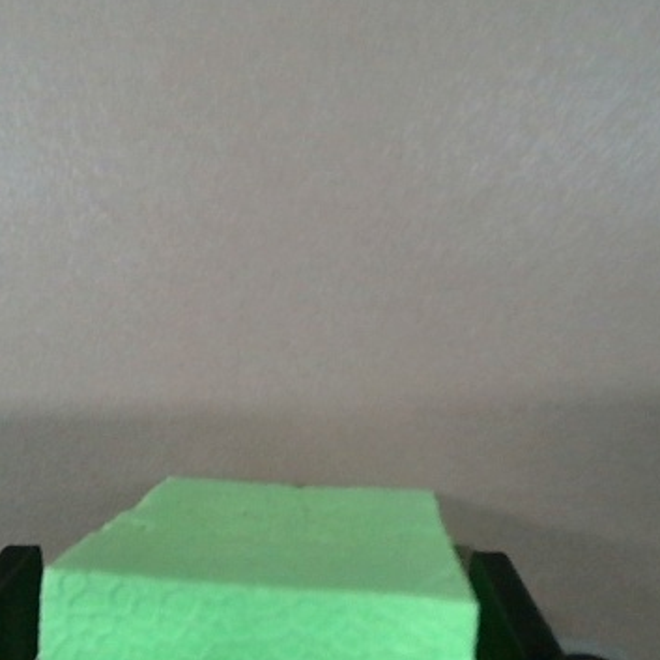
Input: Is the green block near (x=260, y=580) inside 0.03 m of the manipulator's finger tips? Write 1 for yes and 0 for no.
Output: 0
